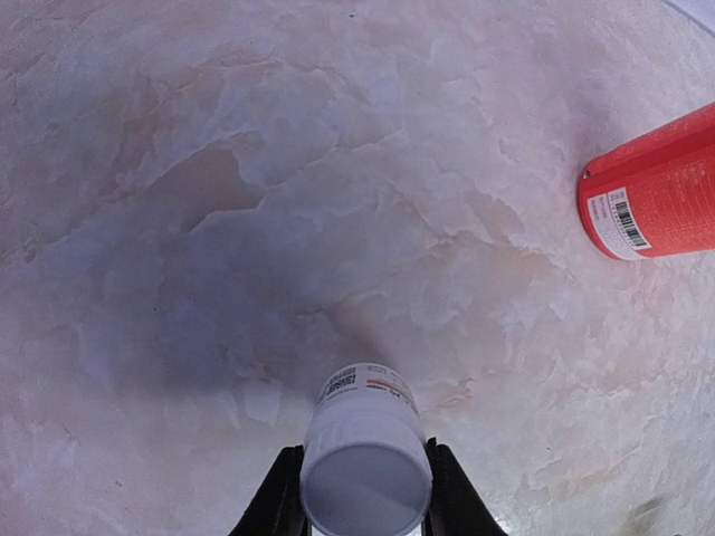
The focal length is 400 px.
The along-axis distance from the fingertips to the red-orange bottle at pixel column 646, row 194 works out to 2.2 in.
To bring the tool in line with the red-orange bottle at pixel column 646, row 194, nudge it right.
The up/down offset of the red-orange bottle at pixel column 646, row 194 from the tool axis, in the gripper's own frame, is 2.4 in up.
